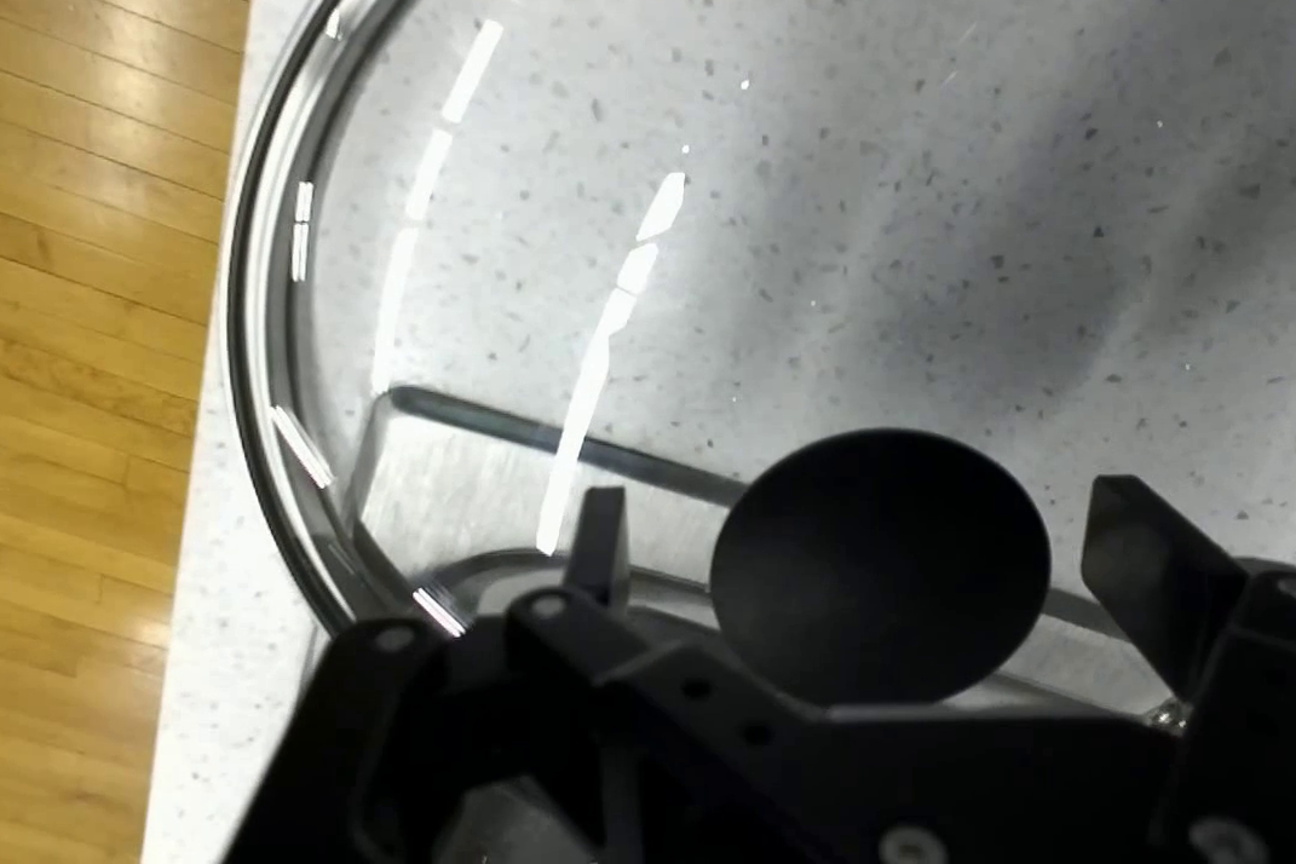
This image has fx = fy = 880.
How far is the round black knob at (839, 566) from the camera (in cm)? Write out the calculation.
Physical span ~ 5.7 cm
Edges: (710, 570), (1050, 562)
Span in pixels = sqrt((1050 - 710)**2 + (570 - 562)**2) = 340 px
Distance = focal length * physical span / span in pixels = 880 * 5.7 / 340 = 14.8 cm
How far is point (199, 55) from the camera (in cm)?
100.6
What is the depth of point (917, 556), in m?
0.15
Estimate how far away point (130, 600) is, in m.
1.37
